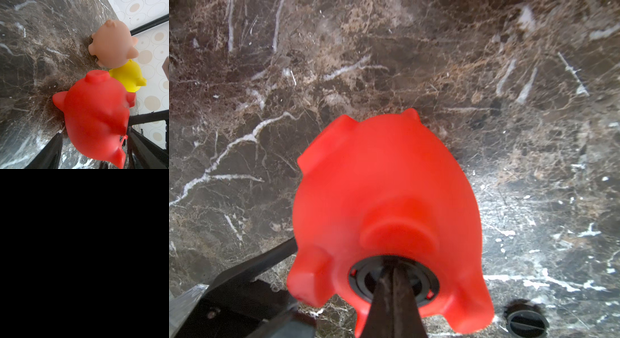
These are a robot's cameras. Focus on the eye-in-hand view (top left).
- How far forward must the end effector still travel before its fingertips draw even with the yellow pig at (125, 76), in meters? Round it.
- 0.22 m
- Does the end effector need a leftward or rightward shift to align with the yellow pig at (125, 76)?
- Right
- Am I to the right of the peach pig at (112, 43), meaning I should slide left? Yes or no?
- No
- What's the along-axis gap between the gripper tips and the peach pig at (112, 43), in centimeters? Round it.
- 17 cm
